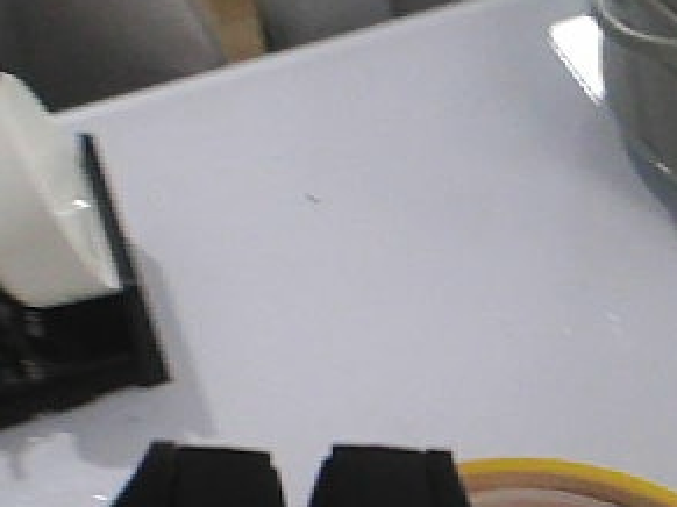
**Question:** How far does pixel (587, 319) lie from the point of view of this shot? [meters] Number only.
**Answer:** 0.621

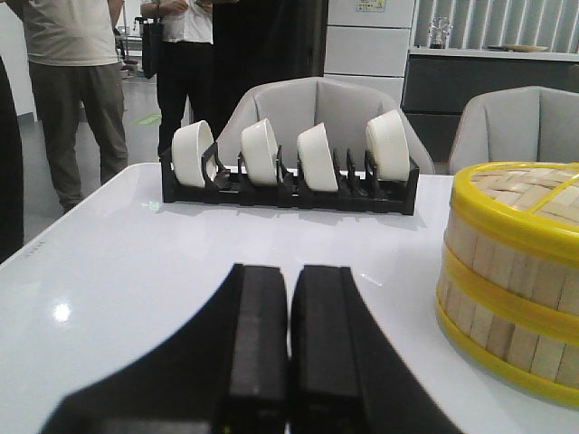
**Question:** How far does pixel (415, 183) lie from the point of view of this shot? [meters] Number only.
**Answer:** 0.690

